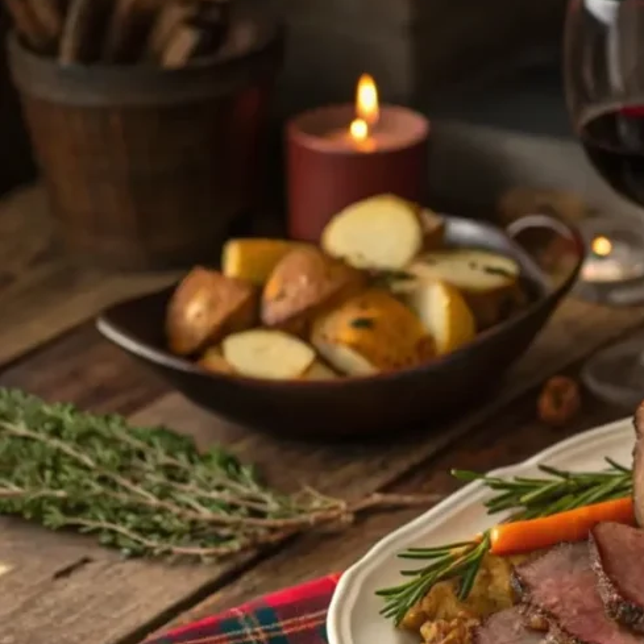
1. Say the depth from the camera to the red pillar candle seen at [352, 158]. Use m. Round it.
1.7 m
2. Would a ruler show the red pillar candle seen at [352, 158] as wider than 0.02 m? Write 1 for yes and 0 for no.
1
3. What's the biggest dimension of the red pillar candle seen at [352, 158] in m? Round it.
0.1 m
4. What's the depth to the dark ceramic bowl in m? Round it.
1.5 m
